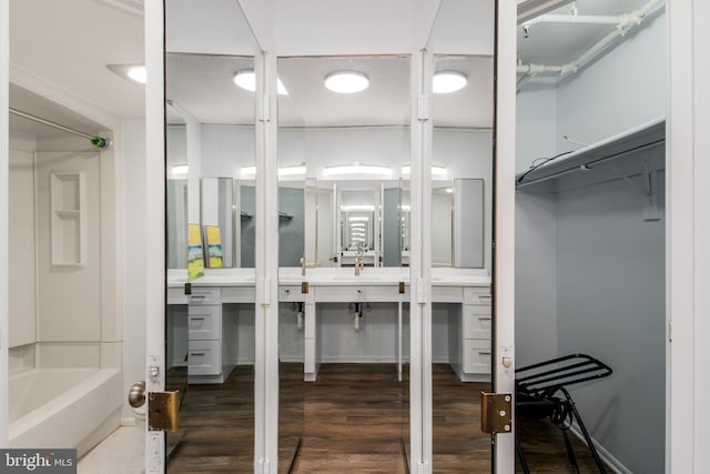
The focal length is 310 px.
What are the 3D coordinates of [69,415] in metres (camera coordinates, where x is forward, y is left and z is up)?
(1.77, 1.64, -1.02)

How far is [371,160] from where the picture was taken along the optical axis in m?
3.27

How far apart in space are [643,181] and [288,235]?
79.8 inches

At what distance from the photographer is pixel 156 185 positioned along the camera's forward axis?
73cm

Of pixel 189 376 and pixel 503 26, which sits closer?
pixel 503 26

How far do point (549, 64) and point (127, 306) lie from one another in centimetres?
325

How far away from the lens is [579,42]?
191 centimetres

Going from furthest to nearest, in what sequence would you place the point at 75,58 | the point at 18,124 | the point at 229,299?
the point at 18,124 > the point at 75,58 > the point at 229,299

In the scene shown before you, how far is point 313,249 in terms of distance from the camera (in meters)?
3.26

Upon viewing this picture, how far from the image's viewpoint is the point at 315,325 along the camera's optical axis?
3.18m

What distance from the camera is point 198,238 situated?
3.12ft

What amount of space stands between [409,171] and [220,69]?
3.25 feet

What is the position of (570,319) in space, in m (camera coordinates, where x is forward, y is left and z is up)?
(2.20, -1.53, -0.58)

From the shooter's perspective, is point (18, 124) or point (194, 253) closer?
point (194, 253)

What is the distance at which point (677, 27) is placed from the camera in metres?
0.74

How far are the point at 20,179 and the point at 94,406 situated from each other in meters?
1.49

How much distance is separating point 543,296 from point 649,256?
78 centimetres

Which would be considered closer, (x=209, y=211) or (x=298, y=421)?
(x=209, y=211)

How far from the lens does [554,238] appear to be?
91.2 inches

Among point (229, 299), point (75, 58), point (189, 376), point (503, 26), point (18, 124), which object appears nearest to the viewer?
point (503, 26)

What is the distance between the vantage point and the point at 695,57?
0.71 m

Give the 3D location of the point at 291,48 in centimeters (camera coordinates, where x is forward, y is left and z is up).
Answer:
(187, 38, 114)

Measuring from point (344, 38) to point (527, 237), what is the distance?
185 cm
